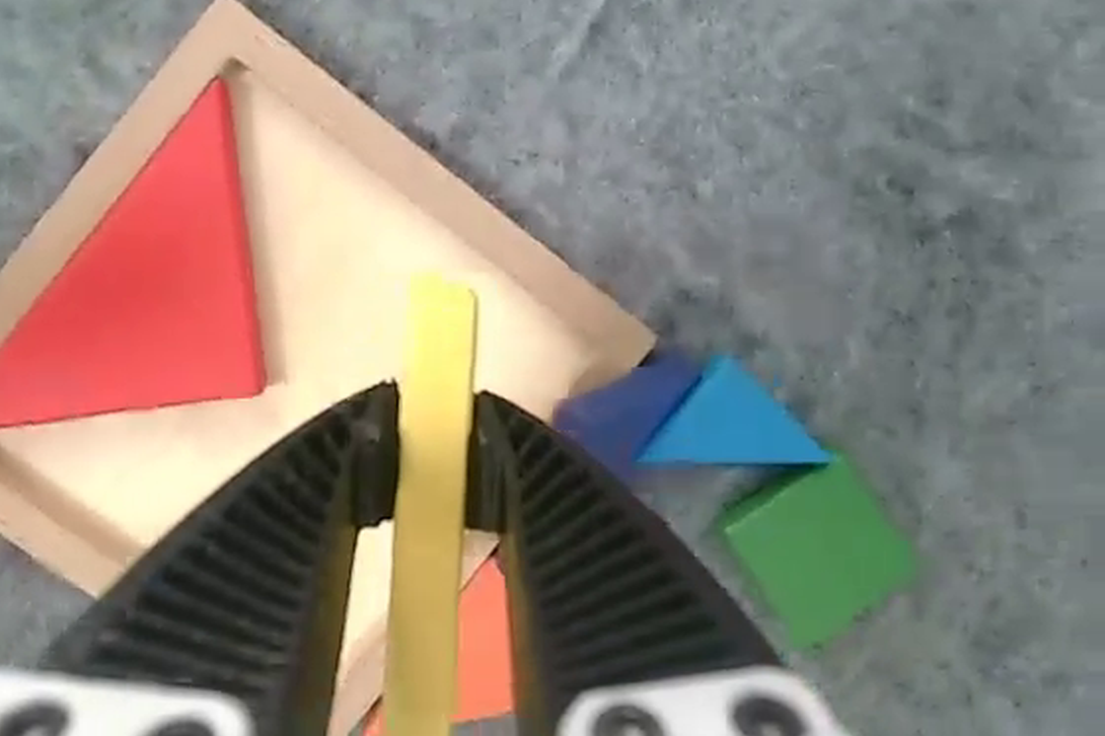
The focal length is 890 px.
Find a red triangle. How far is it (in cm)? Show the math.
Location: (141, 294)
Edge pixels: (74, 253), (253, 396)
Apparent size = sqrt((253 - 74)^2 + (396 - 253)^2) = 229 px
Actual size ≈ 4.9 cm
Distance = focal length * actual size / apparent size = 890 * 4.9 / 229 = 19.0 cm
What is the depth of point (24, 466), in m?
0.202
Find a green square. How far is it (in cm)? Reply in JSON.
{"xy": [819, 545], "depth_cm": 21.1}
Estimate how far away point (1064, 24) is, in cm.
21.8
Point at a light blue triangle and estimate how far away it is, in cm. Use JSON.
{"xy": [731, 421], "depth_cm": 20.7}
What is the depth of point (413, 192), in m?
0.204
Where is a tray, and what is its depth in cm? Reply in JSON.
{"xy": [417, 154], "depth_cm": 20.4}
